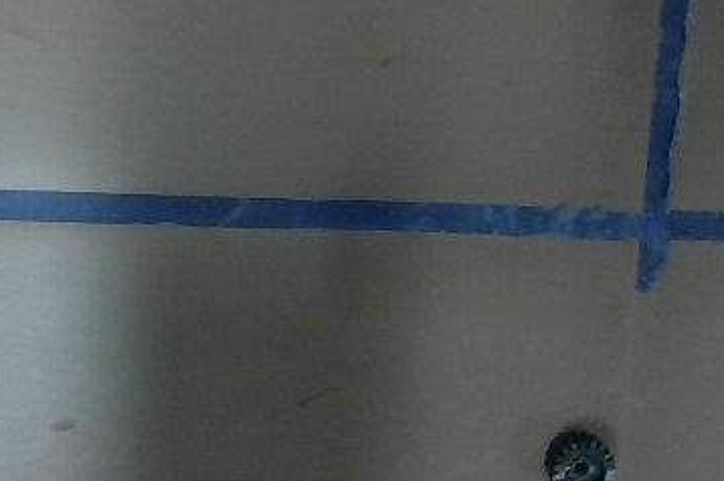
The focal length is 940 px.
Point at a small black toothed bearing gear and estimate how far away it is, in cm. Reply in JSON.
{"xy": [581, 469], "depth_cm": 31.5}
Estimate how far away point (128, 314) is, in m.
0.311
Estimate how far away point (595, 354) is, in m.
0.315
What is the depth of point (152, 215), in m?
0.308
